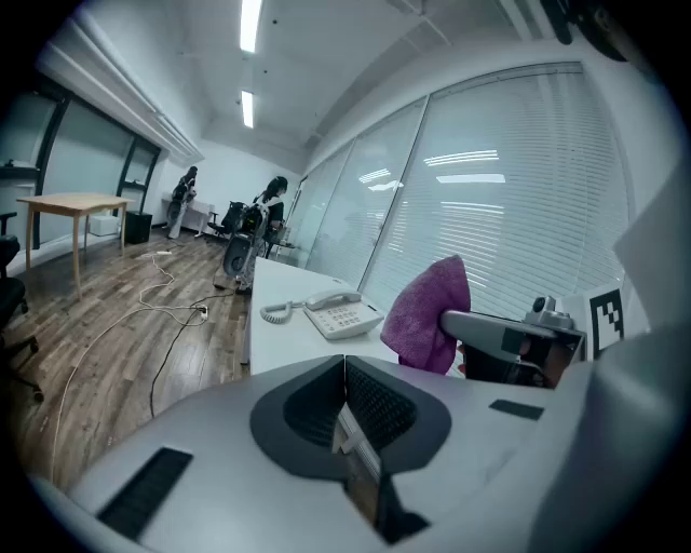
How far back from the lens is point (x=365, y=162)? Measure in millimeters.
1382 mm
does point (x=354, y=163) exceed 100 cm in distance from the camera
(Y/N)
Y
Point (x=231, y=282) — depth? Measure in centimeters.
204.9 cm
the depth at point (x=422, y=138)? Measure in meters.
0.837 m
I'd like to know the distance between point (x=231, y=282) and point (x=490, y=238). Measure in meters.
2.665 m
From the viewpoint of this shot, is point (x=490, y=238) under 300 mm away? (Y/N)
N
